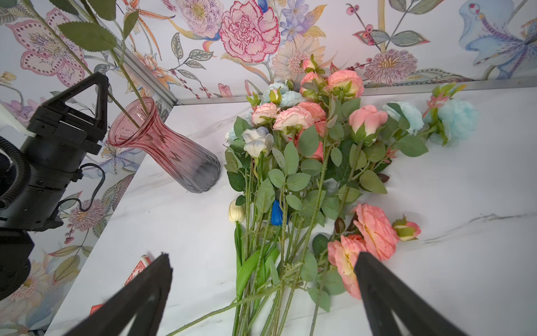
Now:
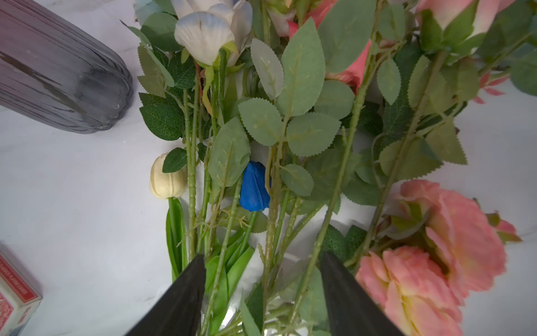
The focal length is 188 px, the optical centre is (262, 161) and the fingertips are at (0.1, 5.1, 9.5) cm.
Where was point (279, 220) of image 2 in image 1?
[291, 230]
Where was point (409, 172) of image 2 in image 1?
[352, 198]
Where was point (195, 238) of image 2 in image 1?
[248, 240]
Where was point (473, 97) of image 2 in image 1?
[381, 159]
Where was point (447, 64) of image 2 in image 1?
[367, 146]
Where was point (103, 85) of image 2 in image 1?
[208, 169]
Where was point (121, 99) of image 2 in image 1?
[215, 175]
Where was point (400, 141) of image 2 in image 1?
[346, 183]
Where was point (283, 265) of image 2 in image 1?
[296, 258]
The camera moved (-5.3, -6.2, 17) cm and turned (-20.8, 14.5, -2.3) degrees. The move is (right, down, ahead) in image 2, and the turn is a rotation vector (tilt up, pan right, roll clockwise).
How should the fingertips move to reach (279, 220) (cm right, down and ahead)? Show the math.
In image 1: (291, 230)
Lens distortion: small
Corrected for the turn = (291, 230) rotated by (20.8, -14.5, 2.3) degrees = (241, 158)
Disparity in y = 158 - 220 = -62 px
Pixels from centre = 158 - 161 = -3 px
Depth = (focal length * move down - pixels from centre * move ahead) / disparity = (188 * (-6.2) - (-3) * 17) / (-62) = (-1165.6 - (-51)) / (-62) = -1114.6 / (-62) = 18.0 cm
Right of the camera: about 1.7 cm
Down from the camera: about 5.3 cm
Offset = (right, down, depth) - fingertips = (1.7, 5.3, 18.0) - (0.1, 5.1, 9.5) = (1.6, 0.2, 8.5) cm
Is that point where the fingertips would close? no
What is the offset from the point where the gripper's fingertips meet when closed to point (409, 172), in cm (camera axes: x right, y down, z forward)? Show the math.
In image 1: (352, 198)
Lens distortion: small
Corrected for the turn = (352, 198) rotated by (20.8, -14.5, 2.3) degrees = (298, 131)
Disparity in x = 298 - 409 = -111 px
Pixels from centre = 298 - 262 = 36 px
Depth = (focal length * move right - pixels from centre * move ahead) / disparity = (188 * (-5.3) - 36 * 17) / (-111) = (-996.4 - 612) / (-111) = -1608.4 / (-111) = 14.5 cm
Right of the camera = (x - centre x) * depth / focal length = (409 - 262) * 14.5 / 188 = 11.3 cm
Down from the camera = (y - centre y) * depth / focal length = (172 - 161) * 14.5 / 188 = 0.8 cm
Offset = (right, down, depth) - fingertips = (11.3, 0.8, 14.5) - (0.1, 5.1, 9.5) = (11.2, -4.3, 5.0) cm
Is that point where the fingertips would close? no
